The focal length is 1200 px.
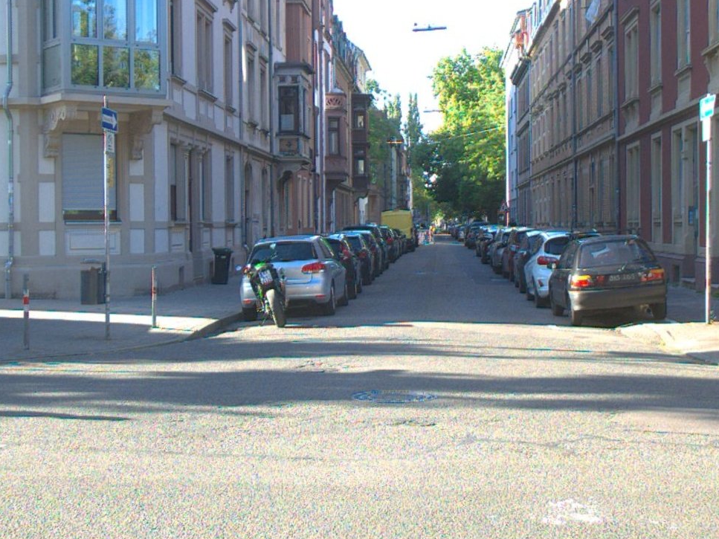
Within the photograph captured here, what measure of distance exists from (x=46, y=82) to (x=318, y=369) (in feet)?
43.7

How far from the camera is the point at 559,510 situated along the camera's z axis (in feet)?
21.6

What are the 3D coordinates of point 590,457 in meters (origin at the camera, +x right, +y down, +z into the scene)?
(1.53, 1.19, 8.02)

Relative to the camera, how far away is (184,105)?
29.3 meters

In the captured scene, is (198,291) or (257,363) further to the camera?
(198,291)

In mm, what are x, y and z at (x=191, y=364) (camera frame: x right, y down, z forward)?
(-2083, 1121, 14911)

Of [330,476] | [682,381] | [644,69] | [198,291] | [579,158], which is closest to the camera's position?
[330,476]

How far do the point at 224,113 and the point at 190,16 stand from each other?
5.07 metres

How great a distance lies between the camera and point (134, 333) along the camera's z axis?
62.5ft

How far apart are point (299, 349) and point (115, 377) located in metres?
3.55

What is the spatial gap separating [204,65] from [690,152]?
12.9 m

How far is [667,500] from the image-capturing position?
673cm

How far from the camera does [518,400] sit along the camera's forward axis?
10869 mm

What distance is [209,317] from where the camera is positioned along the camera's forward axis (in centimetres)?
2203

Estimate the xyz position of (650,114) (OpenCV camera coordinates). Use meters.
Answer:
(8.01, -4.09, 33.07)

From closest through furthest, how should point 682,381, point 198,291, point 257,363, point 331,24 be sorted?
point 682,381 → point 257,363 → point 198,291 → point 331,24

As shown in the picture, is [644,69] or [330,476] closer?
[330,476]

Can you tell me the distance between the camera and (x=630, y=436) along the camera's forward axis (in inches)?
348

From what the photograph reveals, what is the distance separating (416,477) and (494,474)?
1.64 feet

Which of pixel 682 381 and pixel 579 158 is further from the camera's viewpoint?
pixel 579 158

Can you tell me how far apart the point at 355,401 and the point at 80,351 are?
278 inches

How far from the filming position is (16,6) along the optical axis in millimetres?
24659

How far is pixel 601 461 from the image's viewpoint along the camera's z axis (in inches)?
310
